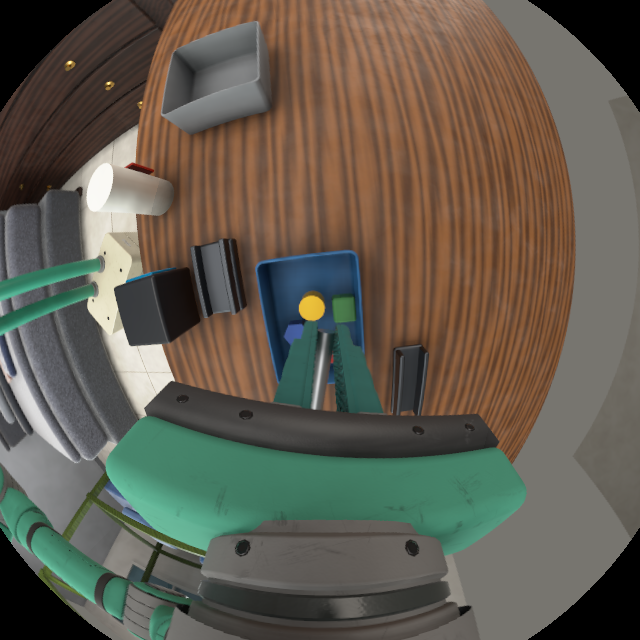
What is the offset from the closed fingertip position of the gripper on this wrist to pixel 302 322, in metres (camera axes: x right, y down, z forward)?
(-0.029, -0.010, 0.104)

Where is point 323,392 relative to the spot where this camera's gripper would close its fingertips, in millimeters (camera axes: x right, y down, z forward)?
(-2, 53, -4)

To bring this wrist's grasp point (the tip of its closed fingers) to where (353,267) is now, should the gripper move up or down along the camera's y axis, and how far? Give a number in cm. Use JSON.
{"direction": "up", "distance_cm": 8.1}

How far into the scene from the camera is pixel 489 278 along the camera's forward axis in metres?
0.299

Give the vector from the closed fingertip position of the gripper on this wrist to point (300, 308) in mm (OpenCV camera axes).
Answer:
(-29, -28, 75)

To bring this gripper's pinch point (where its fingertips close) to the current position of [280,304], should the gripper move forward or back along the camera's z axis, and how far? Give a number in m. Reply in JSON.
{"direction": "forward", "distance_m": 0.110}

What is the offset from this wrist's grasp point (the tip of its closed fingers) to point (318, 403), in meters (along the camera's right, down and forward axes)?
(-0.006, 0.064, -0.004)

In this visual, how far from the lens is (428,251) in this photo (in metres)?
0.292

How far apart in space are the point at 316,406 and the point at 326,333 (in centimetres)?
7.1

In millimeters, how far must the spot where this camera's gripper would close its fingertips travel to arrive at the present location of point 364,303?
130

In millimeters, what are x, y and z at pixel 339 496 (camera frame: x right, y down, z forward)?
(5, 42, 43)

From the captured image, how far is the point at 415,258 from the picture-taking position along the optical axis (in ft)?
0.970

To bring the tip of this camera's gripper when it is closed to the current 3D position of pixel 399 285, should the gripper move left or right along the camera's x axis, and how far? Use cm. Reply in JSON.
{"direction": "right", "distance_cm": 10.7}

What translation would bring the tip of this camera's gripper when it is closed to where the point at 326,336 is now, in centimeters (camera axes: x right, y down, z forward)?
(0.1, 0.0, -1.7)

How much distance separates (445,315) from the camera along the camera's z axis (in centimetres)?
32.0

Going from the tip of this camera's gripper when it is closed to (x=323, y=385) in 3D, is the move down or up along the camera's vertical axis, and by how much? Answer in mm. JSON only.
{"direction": "down", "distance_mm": 45}

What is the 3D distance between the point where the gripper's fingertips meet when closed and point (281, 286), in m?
0.131

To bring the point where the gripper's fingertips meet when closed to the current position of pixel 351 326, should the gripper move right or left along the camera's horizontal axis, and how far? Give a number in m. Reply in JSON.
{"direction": "right", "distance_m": 0.040}
